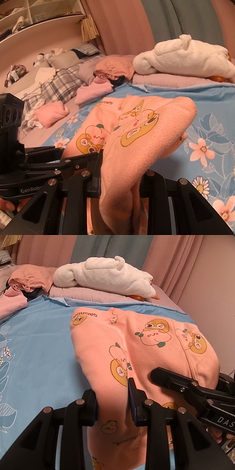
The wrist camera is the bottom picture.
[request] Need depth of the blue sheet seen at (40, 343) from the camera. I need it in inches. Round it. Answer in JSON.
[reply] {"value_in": 11}
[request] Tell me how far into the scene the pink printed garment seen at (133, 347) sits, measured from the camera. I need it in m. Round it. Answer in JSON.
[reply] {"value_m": 0.13}
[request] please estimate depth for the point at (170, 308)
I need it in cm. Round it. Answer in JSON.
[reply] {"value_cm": 64}
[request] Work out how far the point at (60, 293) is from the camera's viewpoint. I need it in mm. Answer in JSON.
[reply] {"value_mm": 450}
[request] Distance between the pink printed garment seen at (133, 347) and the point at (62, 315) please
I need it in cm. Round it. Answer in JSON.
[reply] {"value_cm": 39}
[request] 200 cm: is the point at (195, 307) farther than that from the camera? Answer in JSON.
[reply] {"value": false}
